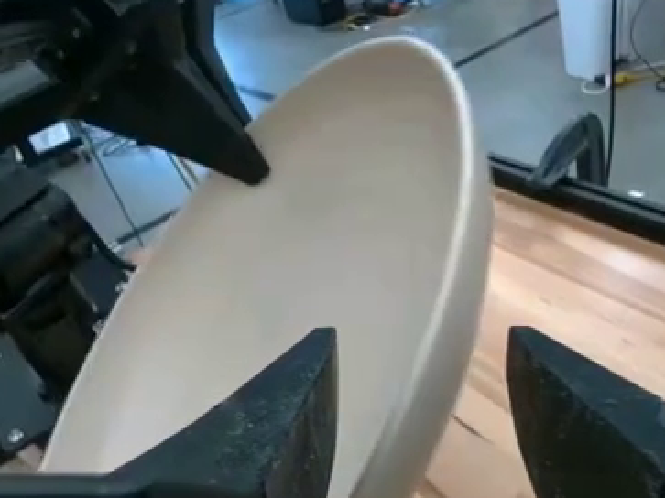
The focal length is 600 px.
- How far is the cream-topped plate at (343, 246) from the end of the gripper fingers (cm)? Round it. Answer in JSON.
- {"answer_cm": 9}
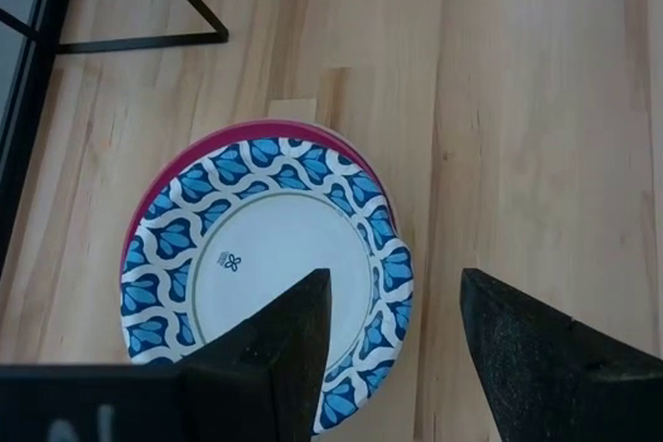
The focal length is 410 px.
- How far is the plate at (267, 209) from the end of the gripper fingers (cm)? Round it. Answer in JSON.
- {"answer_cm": 21}
